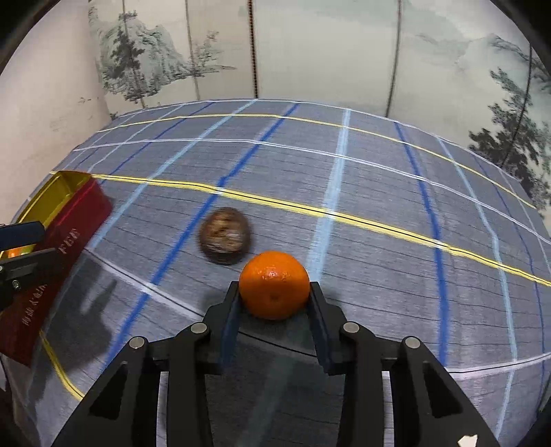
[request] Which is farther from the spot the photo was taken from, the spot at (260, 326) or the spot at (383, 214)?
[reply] the spot at (383, 214)
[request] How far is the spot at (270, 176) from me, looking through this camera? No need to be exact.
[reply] 21 cm
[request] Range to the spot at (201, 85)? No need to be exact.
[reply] 86 cm
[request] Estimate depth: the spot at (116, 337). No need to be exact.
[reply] 10 cm
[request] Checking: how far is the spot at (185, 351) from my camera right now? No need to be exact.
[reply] 6 cm
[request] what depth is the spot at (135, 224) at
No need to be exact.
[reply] 17 cm
